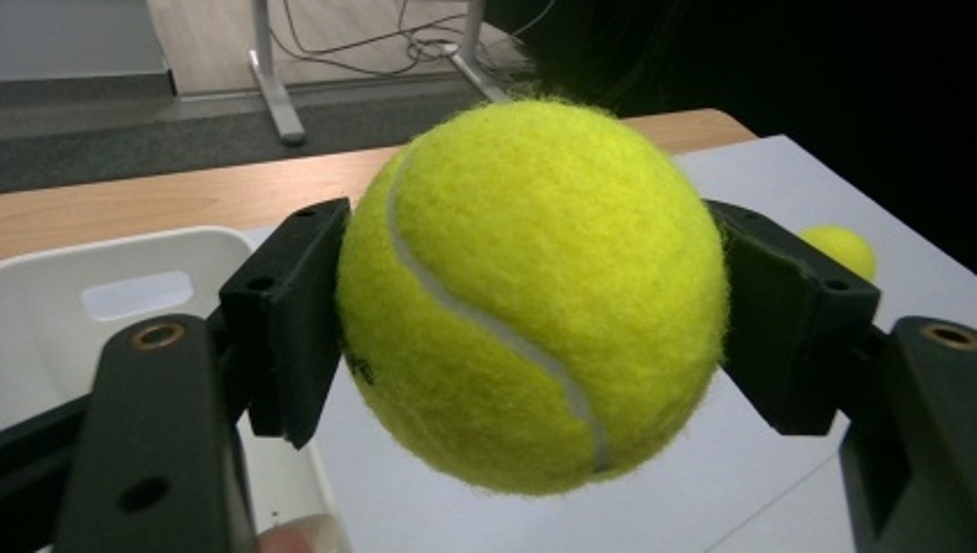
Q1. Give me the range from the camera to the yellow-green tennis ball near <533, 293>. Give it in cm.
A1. about 5.5 centimetres

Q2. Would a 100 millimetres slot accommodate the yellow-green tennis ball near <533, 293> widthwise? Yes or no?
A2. yes

